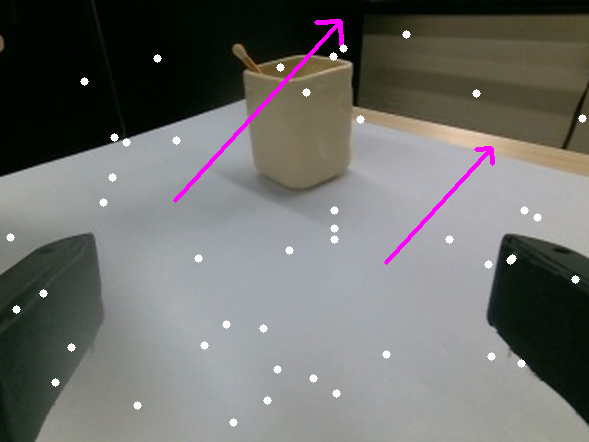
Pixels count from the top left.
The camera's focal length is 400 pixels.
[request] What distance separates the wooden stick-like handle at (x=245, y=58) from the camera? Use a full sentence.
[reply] Seen from the camera, the wooden stick-like handle at (x=245, y=58) lies at a depth of 374 mm.
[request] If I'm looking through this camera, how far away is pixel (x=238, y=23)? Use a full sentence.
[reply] The distance from the camera to pixel (x=238, y=23) is 952 mm.
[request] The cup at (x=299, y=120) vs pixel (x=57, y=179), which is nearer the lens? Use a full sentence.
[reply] Checking the cup at (x=299, y=120) against pixel (x=57, y=179), the one with less depth is the cup at (x=299, y=120).
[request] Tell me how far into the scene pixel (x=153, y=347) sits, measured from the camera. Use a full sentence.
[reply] The camera sees pixel (x=153, y=347) at a depth of 241 mm.
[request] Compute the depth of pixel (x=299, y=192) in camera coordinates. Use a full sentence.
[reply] Relative to the camera, pixel (x=299, y=192) sits at a depth of 396 mm.
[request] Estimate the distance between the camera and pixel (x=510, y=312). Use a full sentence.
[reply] The depth at pixel (x=510, y=312) is 88 mm.
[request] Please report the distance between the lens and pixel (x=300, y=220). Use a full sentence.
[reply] The image puts pixel (x=300, y=220) at a depth of 353 mm.
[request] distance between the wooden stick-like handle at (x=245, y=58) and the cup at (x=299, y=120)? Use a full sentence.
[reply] A straight line from the wooden stick-like handle at (x=245, y=58) to the cup at (x=299, y=120) would be 85 mm long.
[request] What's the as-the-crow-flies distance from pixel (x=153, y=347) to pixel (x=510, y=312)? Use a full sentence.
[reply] As the crow flies, pixel (x=153, y=347) to pixel (x=510, y=312) is 211 mm.
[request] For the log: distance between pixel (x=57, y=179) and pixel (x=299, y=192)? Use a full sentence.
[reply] As the crow flies, pixel (x=57, y=179) to pixel (x=299, y=192) is 301 mm.
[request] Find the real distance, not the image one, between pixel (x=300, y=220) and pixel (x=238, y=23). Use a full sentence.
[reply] The Euclidean distance from pixel (x=300, y=220) to pixel (x=238, y=23) measures 779 mm.
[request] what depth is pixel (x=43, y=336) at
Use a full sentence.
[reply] Pixel (x=43, y=336) appears at a camera distance of 63 mm.
